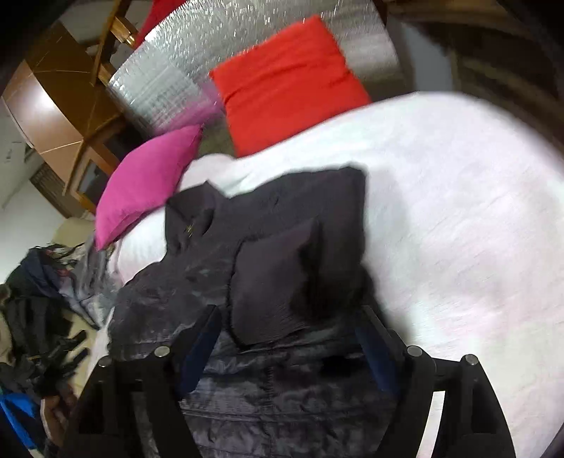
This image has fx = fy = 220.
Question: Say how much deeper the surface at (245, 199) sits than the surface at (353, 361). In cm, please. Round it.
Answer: Just about 21 cm.

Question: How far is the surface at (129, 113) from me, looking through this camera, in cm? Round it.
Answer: About 58 cm from the camera.

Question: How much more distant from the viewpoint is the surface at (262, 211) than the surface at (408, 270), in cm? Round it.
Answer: The surface at (262, 211) sits 12 cm further back.

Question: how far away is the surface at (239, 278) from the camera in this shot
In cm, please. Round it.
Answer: Around 19 cm.

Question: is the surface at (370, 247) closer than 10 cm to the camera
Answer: no

